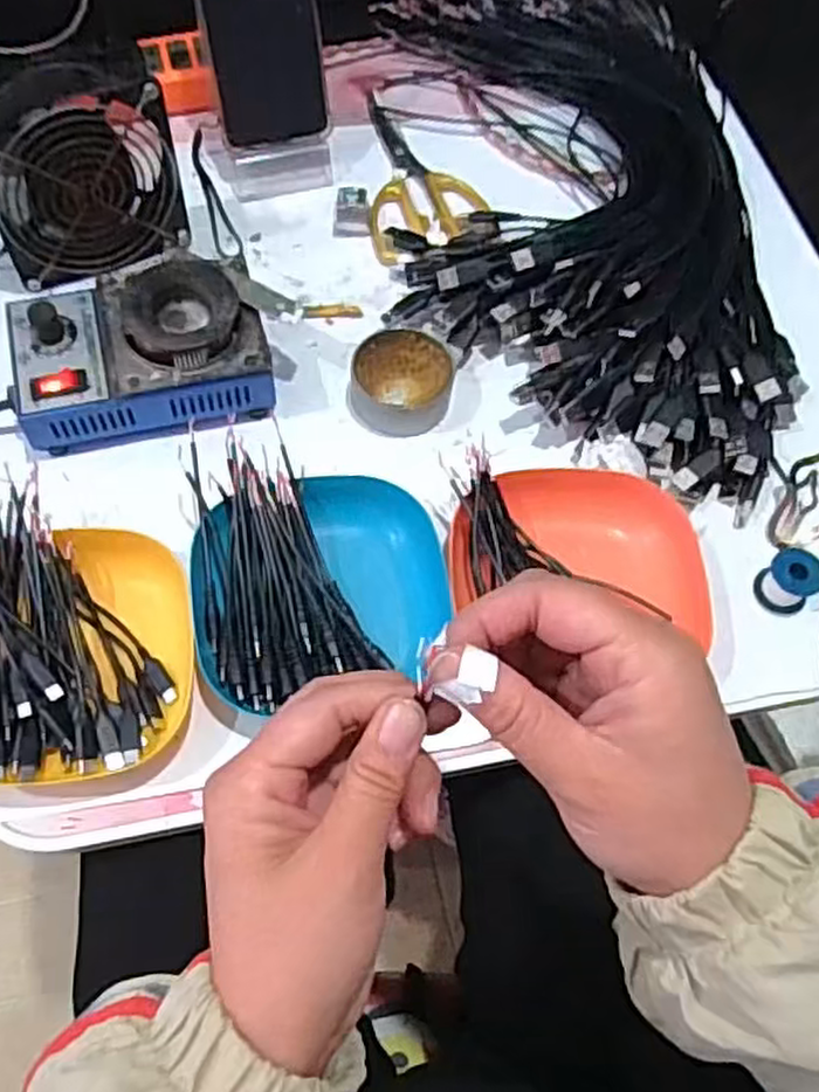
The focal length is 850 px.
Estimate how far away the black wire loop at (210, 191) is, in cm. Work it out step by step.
Endpoints: (198, 129), (233, 262)
True size ≈ 10.0 cm
Size in the image = √((233 - 198)² + (262 - 129)²) = 138 px
Distance = focal length · true size / size in the image = 850 · 10.0 / 138 = 61.6 cm
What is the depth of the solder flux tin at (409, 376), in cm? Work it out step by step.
Endpoints: (402, 328), (402, 438)
True size ≈ 7.0 cm
Size in the image = 438 - 328 = 110 px
Distance = focal length · true size / size in the image = 850 · 7.0 / 110 = 54.1 cm
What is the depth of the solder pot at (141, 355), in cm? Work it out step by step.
Endpoints: (10, 390), (268, 340)
True size ≈ 16.0 cm
Size in the image = √((268 - 10)² + (390 - 340)²) = 263 px
Distance = focal length · true size / size in the image = 850 · 16.0 / 263 = 51.7 cm
